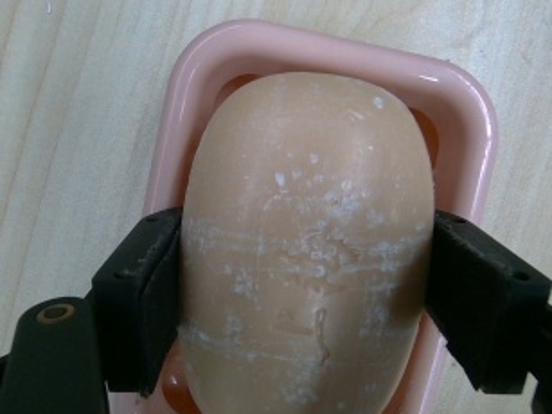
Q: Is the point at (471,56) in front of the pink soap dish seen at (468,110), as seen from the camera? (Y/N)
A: N
